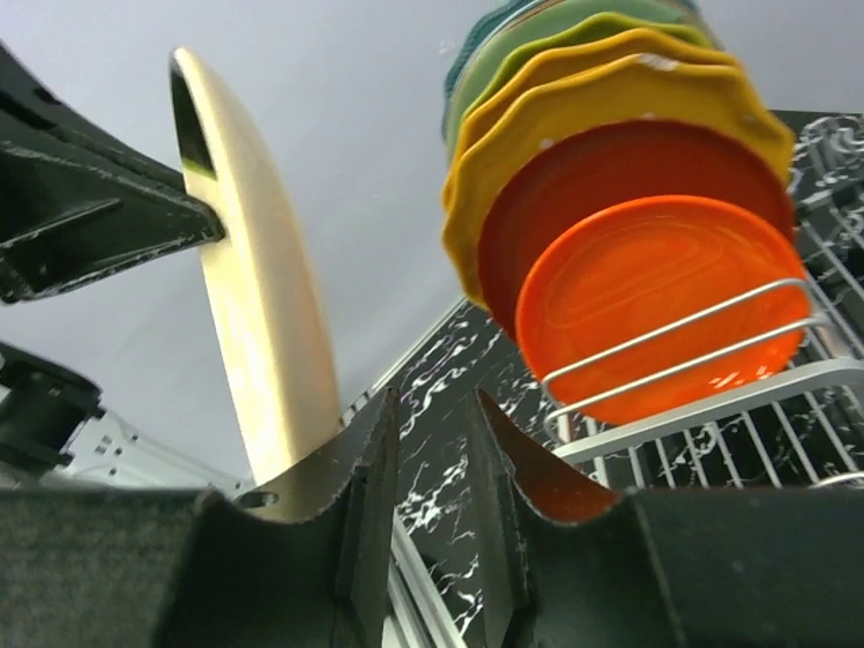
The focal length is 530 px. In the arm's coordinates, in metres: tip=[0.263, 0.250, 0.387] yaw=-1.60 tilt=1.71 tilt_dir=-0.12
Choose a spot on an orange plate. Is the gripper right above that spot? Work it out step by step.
Orange plate: at (645, 262)
Spot straight below the gripper: below the picture
Error right in the picture ≈ 0.067 m
Error up in the picture ≈ 0.128 m
Picture right, in the arm's axes = (cos(yaw), sin(yaw)) = (cos(-1.60), sin(-1.60)) = (-0.029, -1.000)
Picture up, in the arm's axes = (-sin(yaw), cos(yaw)) = (1.000, -0.029)
Move = error right × picture right + error up × picture up = 0.067 × (-0.029, -1.000) + 0.128 × (1.000, -0.029) = (0.126, -0.071) m
New position = tip + move = (0.263, 0.250) + (0.126, -0.071) = (0.389, 0.179) m
Distance to move = √(0.126² + (-0.071)²) = 0.145 m
Lined up (within 0.02 m)? 0.145 ≥ 0.02, so no
